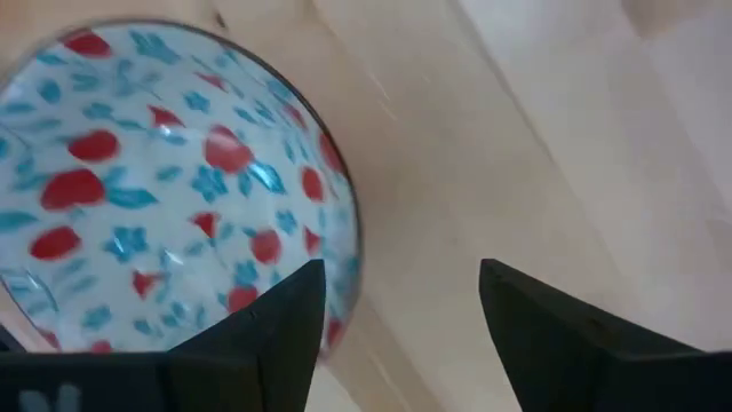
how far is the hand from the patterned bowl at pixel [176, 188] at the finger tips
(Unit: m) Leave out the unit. 0.093
